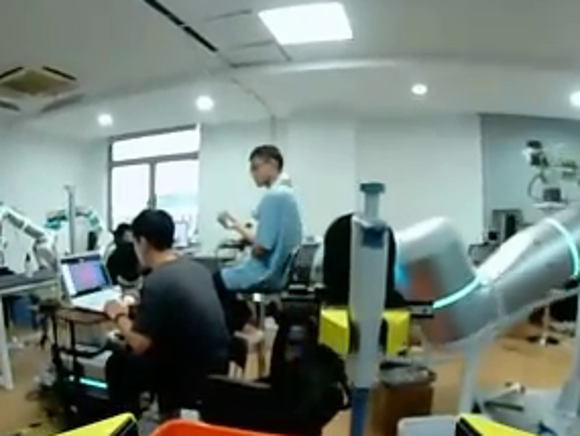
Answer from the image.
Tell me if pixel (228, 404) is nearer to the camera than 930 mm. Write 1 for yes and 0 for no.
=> 0
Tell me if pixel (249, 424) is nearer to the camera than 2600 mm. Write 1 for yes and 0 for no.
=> 1
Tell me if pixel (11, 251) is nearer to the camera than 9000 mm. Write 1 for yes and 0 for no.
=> 1
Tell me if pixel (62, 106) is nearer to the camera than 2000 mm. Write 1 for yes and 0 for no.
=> 0
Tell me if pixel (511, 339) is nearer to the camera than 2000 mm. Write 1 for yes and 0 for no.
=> 0
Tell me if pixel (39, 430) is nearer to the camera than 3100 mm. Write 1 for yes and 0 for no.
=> 1
